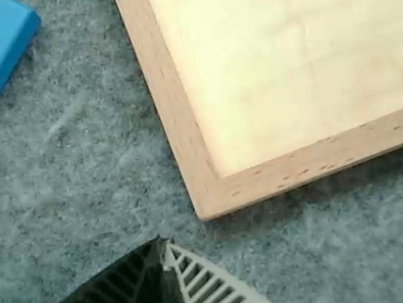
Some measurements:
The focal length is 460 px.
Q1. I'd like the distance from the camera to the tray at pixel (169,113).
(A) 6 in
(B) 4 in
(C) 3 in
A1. (A)

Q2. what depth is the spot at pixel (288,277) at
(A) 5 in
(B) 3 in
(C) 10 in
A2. (A)

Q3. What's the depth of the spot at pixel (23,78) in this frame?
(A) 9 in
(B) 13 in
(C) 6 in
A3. (C)

